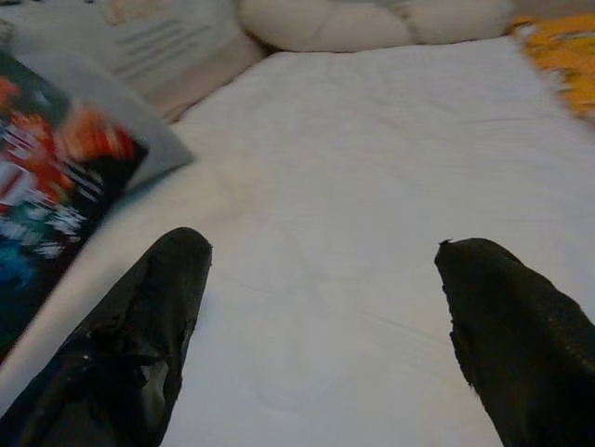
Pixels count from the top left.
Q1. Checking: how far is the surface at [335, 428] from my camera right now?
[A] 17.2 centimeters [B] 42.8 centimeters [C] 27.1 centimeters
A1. [C] 27.1 centimeters

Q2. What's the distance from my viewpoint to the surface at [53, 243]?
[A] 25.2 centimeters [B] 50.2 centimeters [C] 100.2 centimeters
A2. [A] 25.2 centimeters

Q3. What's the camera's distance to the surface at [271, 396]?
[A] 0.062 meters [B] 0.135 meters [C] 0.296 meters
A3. [C] 0.296 meters

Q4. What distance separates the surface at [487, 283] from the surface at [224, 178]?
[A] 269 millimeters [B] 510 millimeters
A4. [B] 510 millimeters

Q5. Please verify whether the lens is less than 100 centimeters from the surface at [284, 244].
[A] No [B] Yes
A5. [B] Yes

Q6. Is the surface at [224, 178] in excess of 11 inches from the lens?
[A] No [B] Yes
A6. [B] Yes

